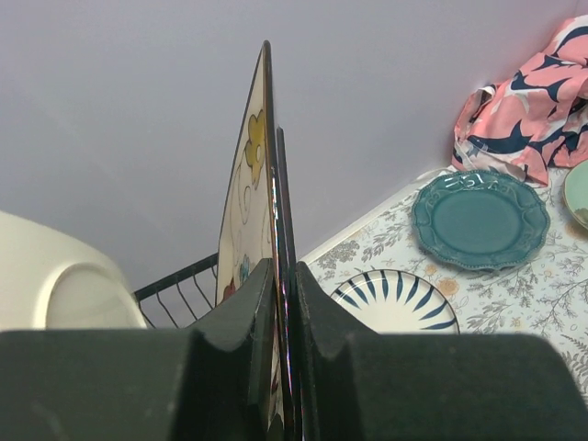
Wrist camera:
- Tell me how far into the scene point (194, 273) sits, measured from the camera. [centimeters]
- 41 cm
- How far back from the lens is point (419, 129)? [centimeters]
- 63 cm
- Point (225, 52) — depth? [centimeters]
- 39 cm
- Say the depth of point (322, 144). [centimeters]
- 54 cm
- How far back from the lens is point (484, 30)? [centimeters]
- 57 cm
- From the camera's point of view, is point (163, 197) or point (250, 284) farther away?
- point (163, 197)
